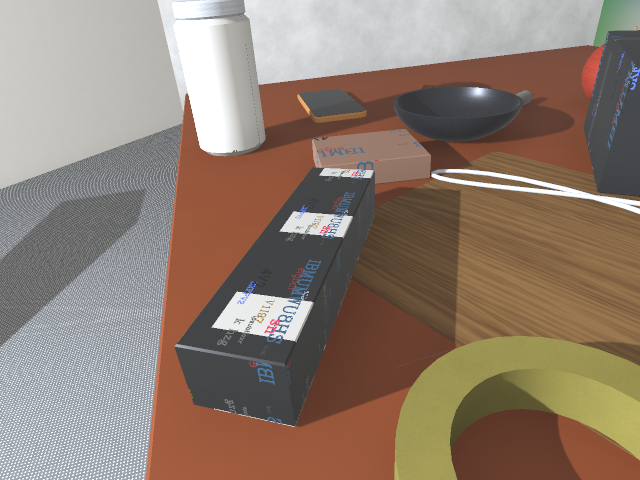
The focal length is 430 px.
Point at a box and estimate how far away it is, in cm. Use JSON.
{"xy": [376, 154], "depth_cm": 37.6}
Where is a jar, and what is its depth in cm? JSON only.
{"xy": [220, 74], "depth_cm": 41.4}
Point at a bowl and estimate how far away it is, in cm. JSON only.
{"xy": [457, 107], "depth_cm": 51.0}
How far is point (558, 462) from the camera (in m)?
0.159
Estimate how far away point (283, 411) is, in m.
0.174
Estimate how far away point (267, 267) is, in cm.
21.3
